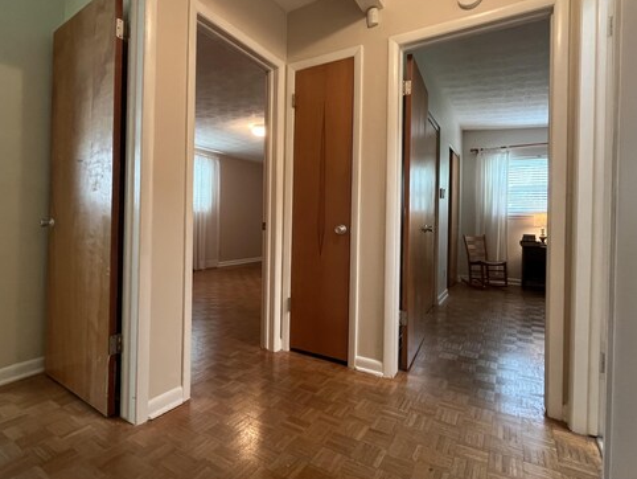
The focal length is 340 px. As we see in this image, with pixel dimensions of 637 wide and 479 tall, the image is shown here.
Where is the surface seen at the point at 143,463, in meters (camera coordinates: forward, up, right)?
(1.33, -0.88, -0.70)

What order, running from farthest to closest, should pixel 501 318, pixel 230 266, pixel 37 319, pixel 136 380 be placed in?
pixel 230 266 > pixel 501 318 > pixel 37 319 > pixel 136 380

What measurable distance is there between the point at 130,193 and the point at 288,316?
4.78ft

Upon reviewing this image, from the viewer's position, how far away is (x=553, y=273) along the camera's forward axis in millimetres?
1799

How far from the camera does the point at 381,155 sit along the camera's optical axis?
216 centimetres

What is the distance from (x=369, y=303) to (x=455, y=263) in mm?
3679

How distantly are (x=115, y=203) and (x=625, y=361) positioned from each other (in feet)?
6.36

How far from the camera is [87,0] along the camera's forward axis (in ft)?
6.18

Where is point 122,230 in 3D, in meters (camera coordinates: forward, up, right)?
(1.56, 0.05, -0.96)

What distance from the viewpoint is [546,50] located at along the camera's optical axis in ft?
10.4

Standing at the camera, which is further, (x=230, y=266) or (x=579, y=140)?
(x=230, y=266)

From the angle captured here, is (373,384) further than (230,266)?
No

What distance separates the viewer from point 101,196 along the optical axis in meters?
1.58

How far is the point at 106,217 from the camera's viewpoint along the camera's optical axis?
61.2 inches

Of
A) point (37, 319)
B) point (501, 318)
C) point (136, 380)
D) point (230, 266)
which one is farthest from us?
point (230, 266)

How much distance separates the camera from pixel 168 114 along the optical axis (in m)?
1.61

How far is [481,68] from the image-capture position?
3453 millimetres

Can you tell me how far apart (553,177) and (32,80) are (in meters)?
2.99

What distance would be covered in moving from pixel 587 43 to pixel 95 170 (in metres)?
2.45

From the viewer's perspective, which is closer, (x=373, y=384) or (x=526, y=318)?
(x=373, y=384)

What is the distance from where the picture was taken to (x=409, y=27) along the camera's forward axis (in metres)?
2.05

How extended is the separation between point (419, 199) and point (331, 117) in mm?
900

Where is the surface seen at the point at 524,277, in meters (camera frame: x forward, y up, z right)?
(5.33, -0.53, 3.00)
